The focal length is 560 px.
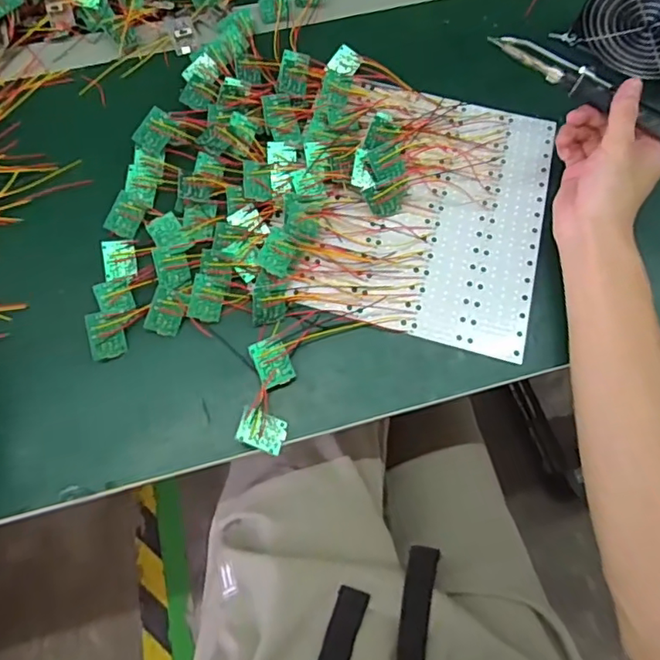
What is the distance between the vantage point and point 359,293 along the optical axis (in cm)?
46.5

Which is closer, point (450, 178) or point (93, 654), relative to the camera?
point (450, 178)

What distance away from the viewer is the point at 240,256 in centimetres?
45.8

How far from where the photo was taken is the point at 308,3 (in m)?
0.537

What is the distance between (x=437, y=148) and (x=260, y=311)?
0.739 feet

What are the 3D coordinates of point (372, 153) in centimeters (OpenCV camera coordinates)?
(3.7, -15.6, 46.8)

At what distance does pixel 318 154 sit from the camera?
478 millimetres

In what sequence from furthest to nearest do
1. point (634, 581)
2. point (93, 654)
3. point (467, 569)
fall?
point (93, 654) → point (467, 569) → point (634, 581)

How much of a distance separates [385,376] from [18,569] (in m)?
0.958

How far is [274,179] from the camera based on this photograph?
473 mm

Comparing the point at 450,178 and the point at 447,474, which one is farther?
the point at 447,474

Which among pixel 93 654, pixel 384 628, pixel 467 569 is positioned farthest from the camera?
pixel 93 654

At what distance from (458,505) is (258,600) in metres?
0.212

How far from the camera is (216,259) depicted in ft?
1.487

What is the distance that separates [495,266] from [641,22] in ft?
0.866

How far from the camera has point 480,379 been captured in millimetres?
458

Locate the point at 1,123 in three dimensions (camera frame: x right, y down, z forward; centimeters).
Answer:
(-31.1, -19.7, 50.1)

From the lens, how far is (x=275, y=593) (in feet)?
1.567

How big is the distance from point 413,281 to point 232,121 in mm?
217

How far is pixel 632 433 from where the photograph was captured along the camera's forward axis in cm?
39.7

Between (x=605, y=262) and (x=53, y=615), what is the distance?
1102 millimetres

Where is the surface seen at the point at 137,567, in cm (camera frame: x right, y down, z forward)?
(-34.9, 41.8, 109.5)

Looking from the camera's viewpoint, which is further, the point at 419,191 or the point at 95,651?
the point at 95,651
